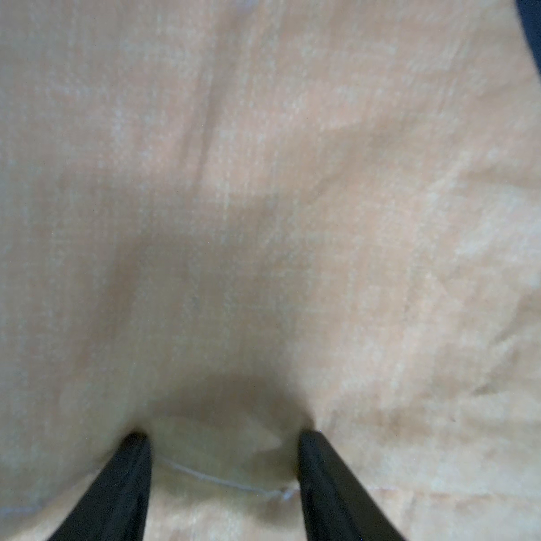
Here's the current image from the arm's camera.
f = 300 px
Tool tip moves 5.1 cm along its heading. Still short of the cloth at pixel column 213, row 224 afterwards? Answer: no
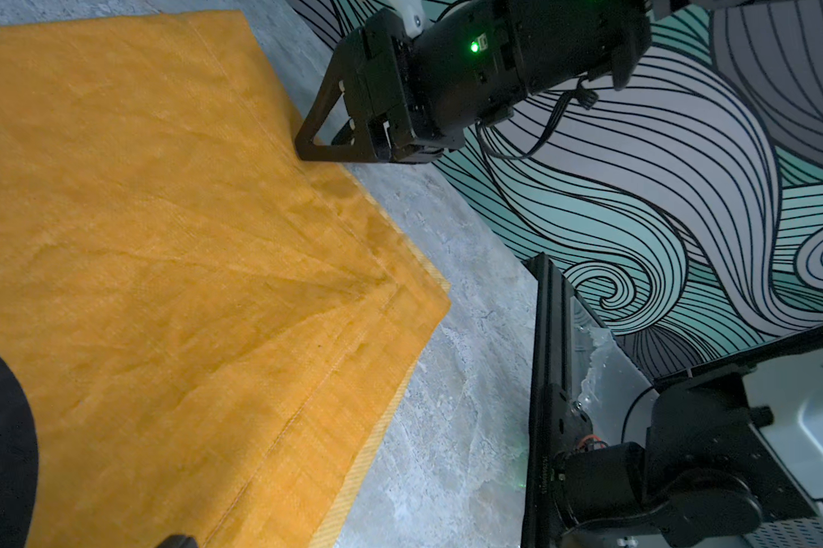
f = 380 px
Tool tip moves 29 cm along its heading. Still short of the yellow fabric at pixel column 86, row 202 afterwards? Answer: no
